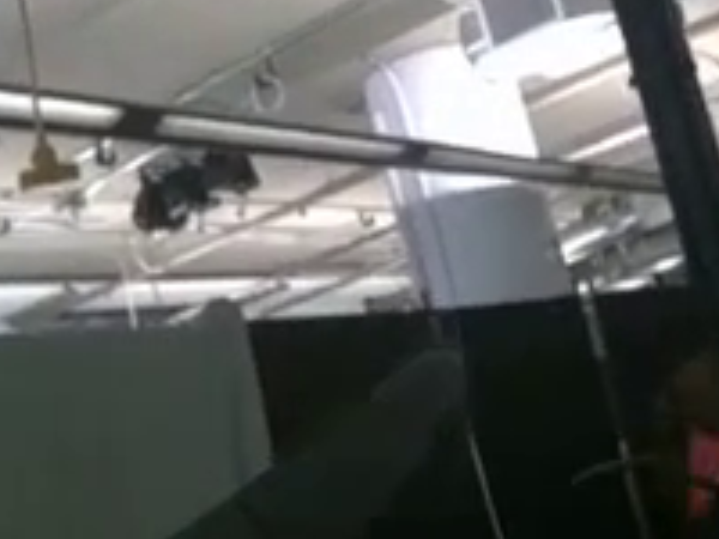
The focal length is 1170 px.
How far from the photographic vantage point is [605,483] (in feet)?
11.424

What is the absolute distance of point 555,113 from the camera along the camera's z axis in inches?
183.93

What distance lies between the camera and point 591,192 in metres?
4.773

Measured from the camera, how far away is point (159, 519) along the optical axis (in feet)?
8.022

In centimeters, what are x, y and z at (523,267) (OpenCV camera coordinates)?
(61.8, -0.8, 432.9)

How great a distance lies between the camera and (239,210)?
16.680 ft

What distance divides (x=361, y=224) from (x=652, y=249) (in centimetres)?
124.2

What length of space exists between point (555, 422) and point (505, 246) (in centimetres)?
102.5

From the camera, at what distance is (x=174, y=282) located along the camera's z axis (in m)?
5.170

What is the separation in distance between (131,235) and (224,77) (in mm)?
978

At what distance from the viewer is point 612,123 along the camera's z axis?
4799 mm

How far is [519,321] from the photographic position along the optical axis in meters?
3.525

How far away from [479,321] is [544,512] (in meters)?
0.578

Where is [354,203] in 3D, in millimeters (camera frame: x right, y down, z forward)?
(-7, -287, 5028)

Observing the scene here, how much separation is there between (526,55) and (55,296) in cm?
231.9

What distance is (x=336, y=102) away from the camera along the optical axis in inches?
180.69

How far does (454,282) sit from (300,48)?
1.050m

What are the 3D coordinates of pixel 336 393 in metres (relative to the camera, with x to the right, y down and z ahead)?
(-0.046, 0.307, 2.996)
